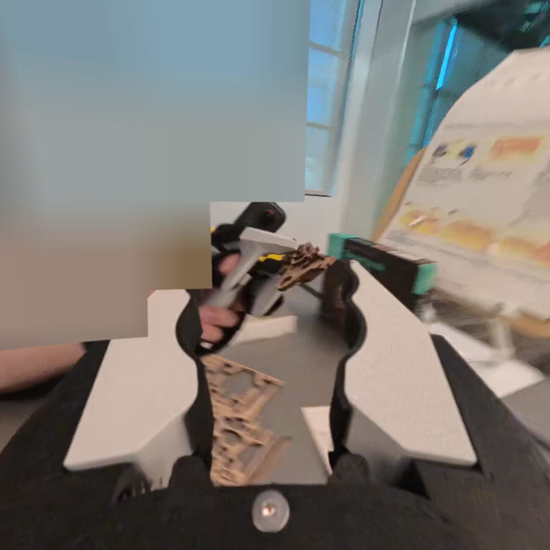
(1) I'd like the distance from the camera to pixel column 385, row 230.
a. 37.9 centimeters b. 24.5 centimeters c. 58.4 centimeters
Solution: c. 58.4 centimeters
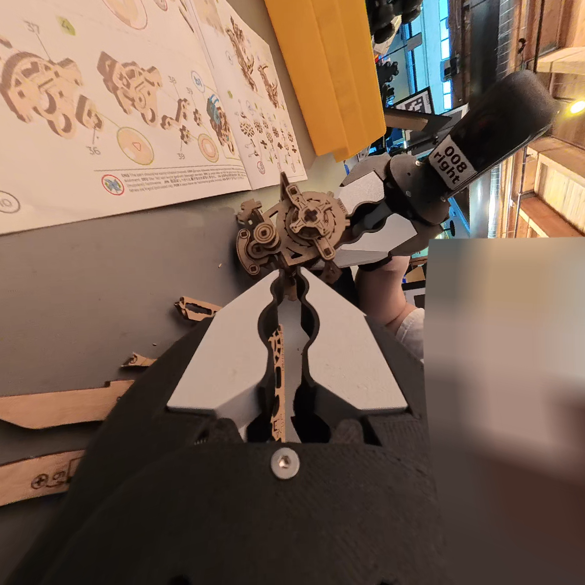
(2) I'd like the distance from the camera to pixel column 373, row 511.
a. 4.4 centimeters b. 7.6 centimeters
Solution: a. 4.4 centimeters
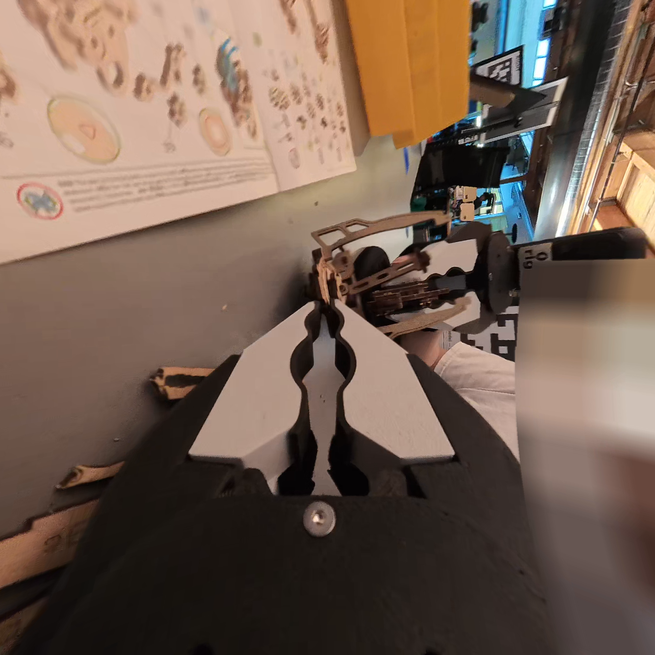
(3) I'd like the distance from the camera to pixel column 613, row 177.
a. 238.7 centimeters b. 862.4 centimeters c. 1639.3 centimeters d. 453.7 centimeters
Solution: d. 453.7 centimeters
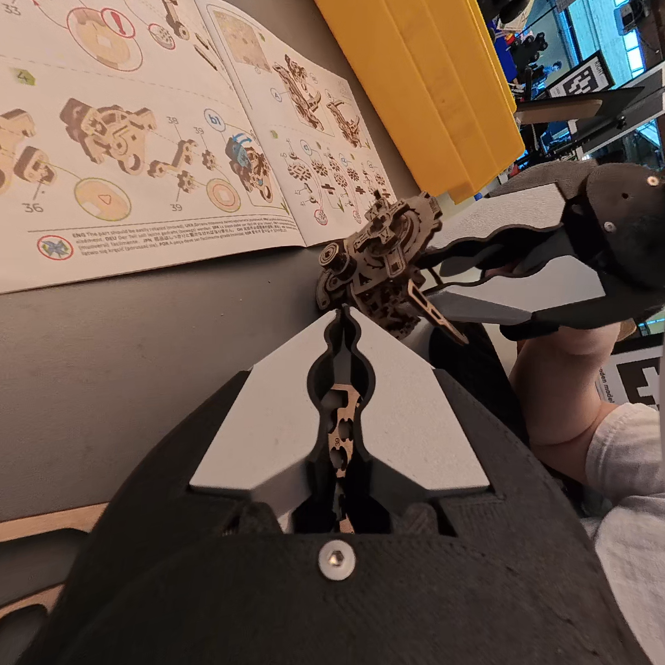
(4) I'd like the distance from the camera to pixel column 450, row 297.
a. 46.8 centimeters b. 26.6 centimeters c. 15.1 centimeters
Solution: c. 15.1 centimeters
